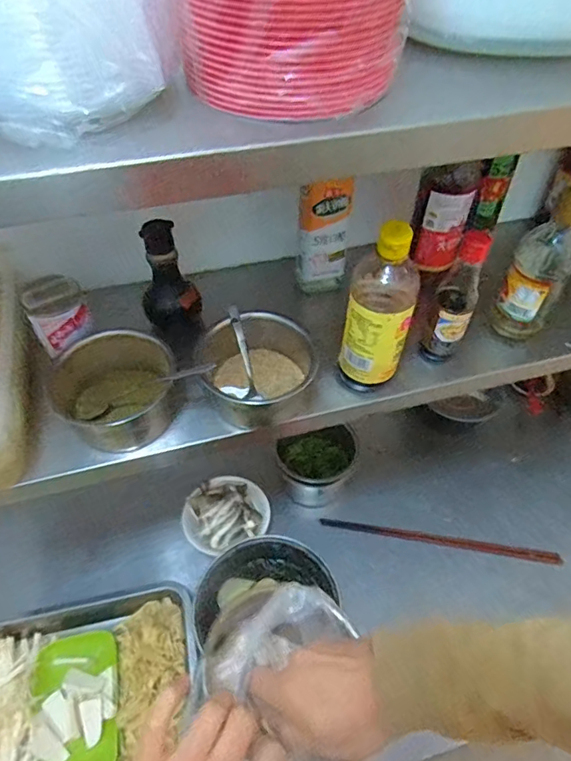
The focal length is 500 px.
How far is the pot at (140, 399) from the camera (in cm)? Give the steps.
Edge pixels: (160, 339), (84, 442)
Physical size ≈ 14.6 cm
Size in pixels = √((160 - 84)² + (442 - 339)²) = 128 px
Depth = focal length × physical size / size in pixels = 500 × 14.6 / 128 = 57.0 cm
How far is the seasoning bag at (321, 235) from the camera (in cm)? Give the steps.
Edge pixels: (327, 180), (319, 292)
Physical size ≈ 14.7 cm
Size in pixels = √((327 - 319)² + (292 - 180)²) = 112 px
Depth = focal length × physical size / size in pixels = 500 × 14.7 / 112 = 65.6 cm
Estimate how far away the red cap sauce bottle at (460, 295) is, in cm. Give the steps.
Edge pixels: (479, 229), (435, 362)
Physical size ≈ 16.4 cm
Size in pixels = √((479 - 435)² + (362 - 229)²) = 140 px
Depth = focal length × physical size / size in pixels = 500 × 16.4 / 140 = 58.6 cm
